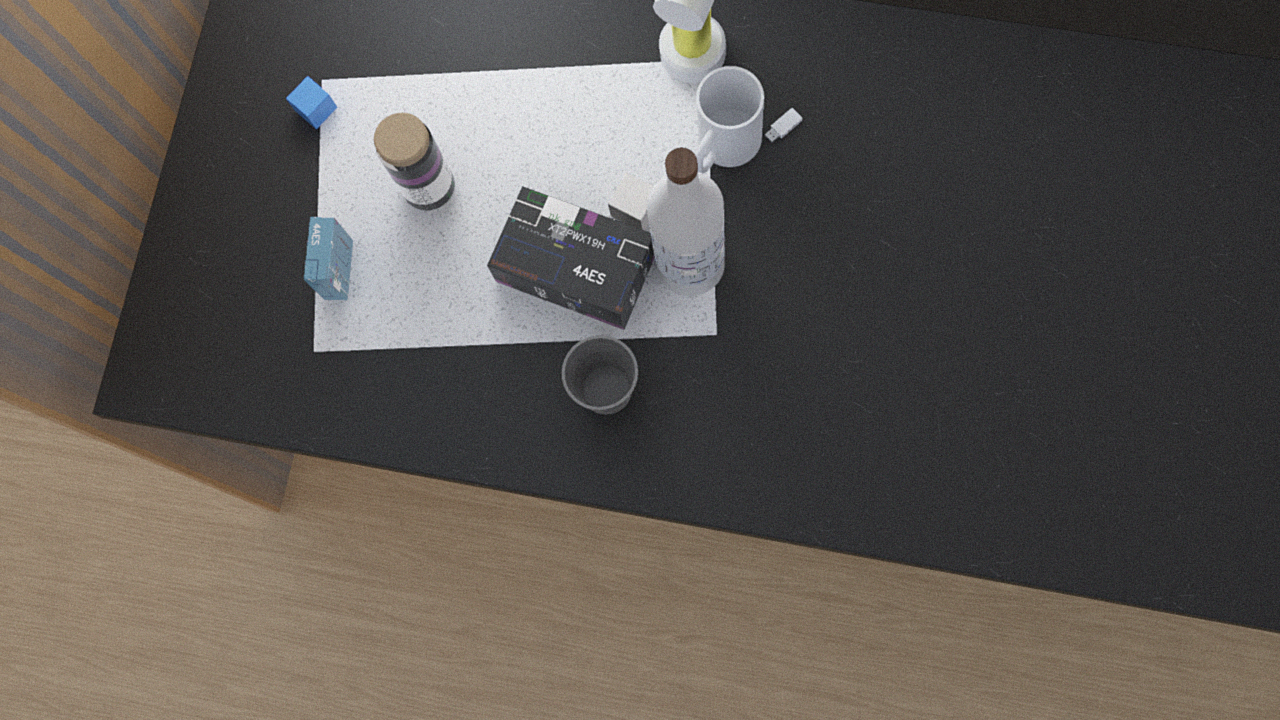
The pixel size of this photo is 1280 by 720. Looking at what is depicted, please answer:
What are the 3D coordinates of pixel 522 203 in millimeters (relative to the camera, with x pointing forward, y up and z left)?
(1524, 171, 128)

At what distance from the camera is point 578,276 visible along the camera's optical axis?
150.0 centimetres

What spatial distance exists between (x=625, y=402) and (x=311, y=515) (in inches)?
42.38

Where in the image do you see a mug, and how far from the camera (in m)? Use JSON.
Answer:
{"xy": [728, 107], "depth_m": 1.593}

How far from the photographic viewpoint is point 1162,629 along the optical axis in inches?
88.63

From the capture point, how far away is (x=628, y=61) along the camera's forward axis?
5.329 ft

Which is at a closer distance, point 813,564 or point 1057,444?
point 1057,444

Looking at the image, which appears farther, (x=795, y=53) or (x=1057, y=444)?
(x=795, y=53)

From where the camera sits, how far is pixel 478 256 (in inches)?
62.14

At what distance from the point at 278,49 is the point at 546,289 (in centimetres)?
46.4

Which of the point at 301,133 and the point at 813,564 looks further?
the point at 813,564

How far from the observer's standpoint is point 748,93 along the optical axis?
60.59 inches

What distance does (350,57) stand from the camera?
164.8 cm

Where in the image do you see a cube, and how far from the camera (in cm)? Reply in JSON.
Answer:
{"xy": [631, 201], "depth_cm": 153.8}

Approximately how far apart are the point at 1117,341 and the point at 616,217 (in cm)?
56.4

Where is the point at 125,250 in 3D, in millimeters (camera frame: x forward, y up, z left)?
(1693, 133, 624)

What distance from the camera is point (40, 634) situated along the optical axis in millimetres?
2365

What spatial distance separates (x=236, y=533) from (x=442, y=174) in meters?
1.09

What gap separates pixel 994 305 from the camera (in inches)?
60.13
